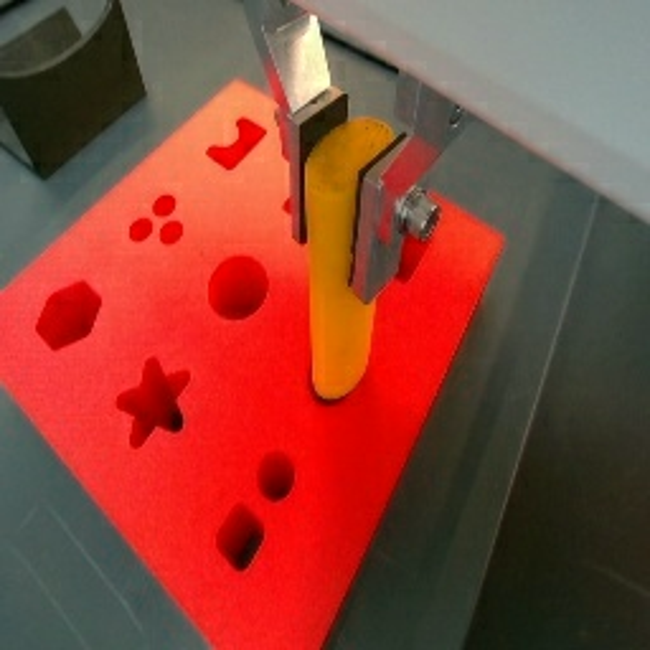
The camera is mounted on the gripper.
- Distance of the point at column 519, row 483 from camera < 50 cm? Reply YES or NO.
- YES
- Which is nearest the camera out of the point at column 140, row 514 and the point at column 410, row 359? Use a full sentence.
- Comparing the point at column 140, row 514 and the point at column 410, row 359, the smaller distance from the camera belongs to the point at column 140, row 514.
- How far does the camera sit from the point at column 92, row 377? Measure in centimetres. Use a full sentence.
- The depth of the point at column 92, row 377 is 20.7 cm.
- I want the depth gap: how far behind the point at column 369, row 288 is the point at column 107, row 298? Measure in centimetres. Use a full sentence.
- The range offset of the point at column 107, row 298 beyond the point at column 369, row 288 is 9.5 cm.
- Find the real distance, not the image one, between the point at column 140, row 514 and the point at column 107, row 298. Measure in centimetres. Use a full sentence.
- The straight-line distance between the point at column 140, row 514 and the point at column 107, row 298 is 10.0 cm.
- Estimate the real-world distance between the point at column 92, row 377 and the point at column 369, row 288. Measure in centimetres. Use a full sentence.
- The straight-line distance between the point at column 92, row 377 and the point at column 369, row 288 is 15.6 cm.
